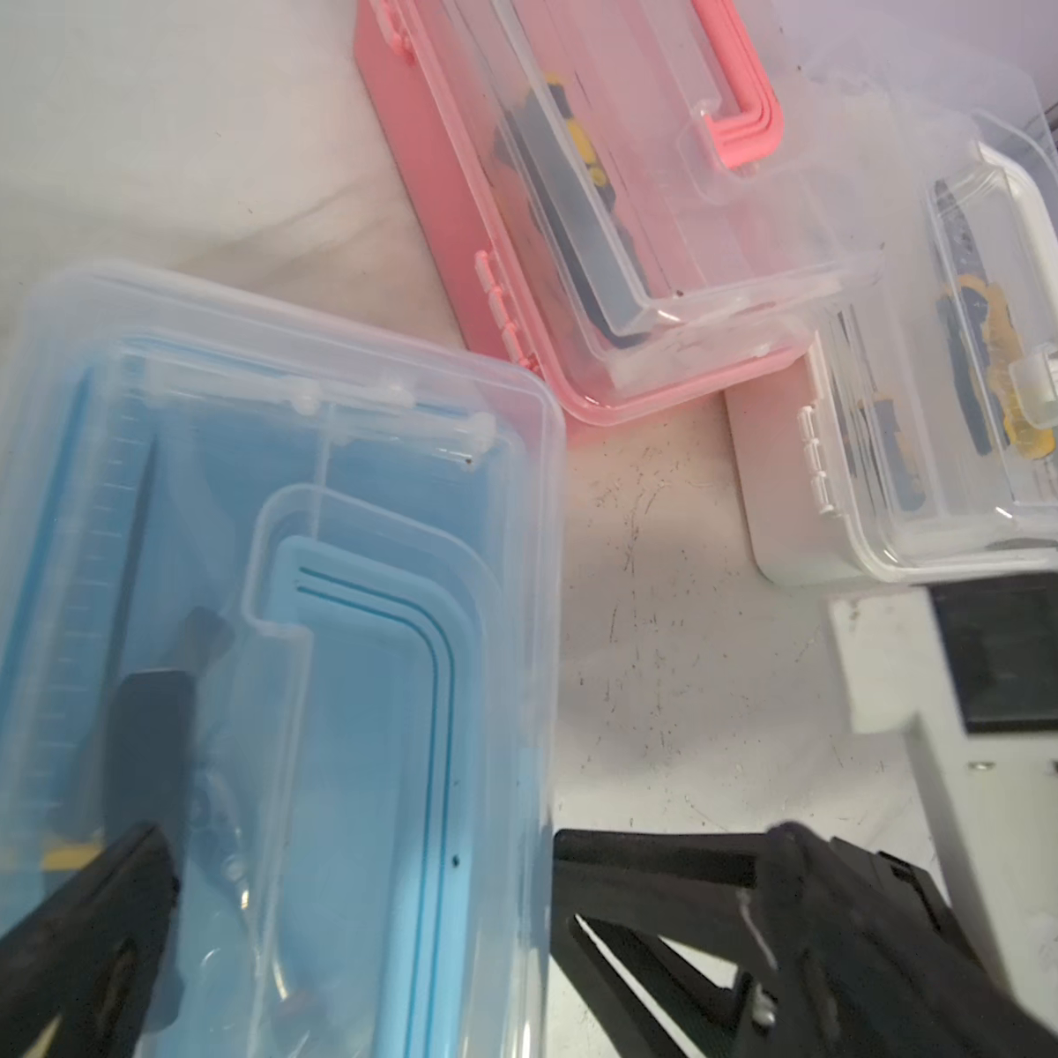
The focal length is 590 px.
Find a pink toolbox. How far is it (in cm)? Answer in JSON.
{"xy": [632, 189], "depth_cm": 23.8}
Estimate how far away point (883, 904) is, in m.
0.07
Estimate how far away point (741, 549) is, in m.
0.35
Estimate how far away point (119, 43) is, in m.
0.30
